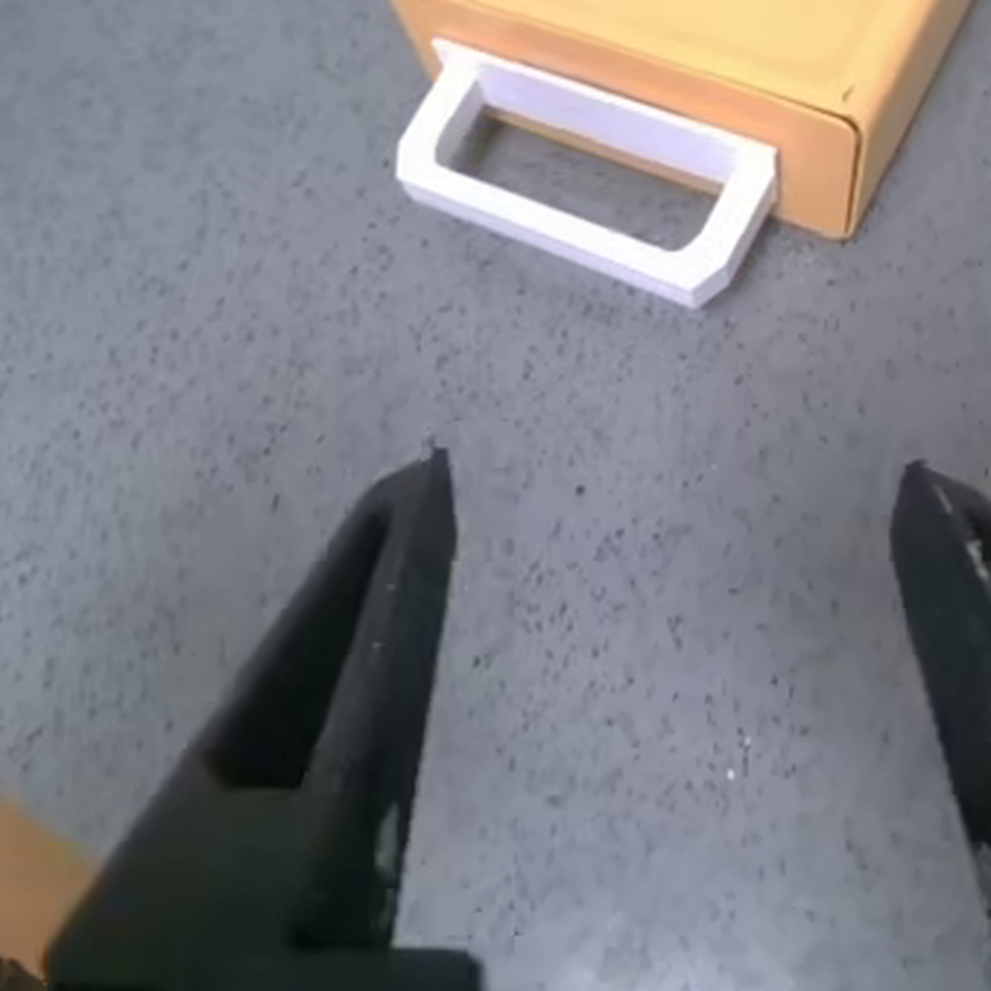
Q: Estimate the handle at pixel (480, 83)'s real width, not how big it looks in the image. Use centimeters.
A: 6.3 centimeters
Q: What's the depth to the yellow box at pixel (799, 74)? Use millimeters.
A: 315 millimeters
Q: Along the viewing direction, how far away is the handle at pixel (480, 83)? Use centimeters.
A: 38.7 centimeters
